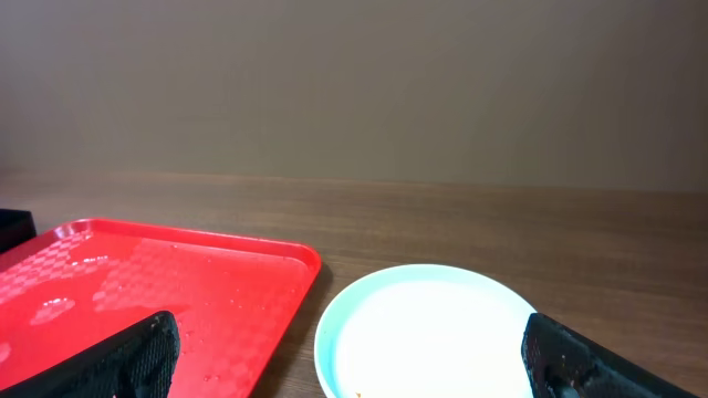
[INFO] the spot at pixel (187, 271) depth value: 423 mm
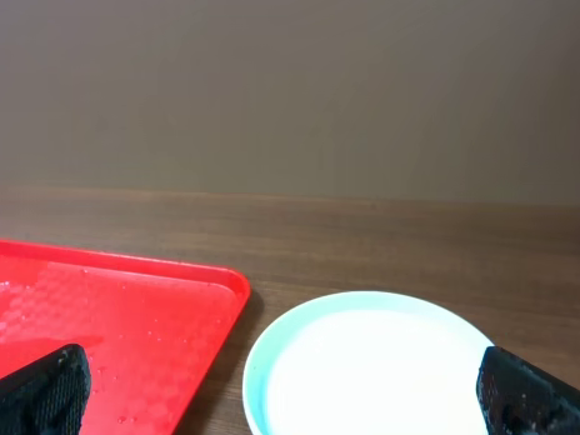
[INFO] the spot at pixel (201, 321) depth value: 384 mm
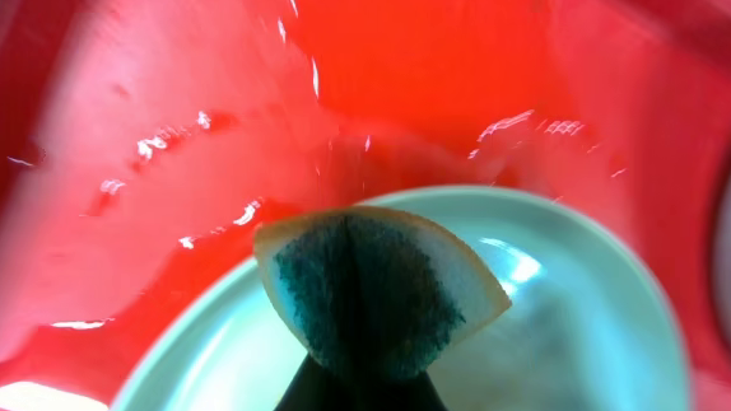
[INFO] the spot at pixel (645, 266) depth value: 154 mm
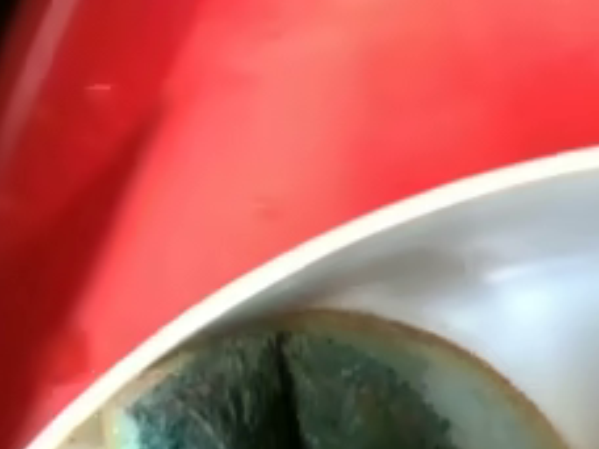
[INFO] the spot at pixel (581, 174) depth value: 88 mm
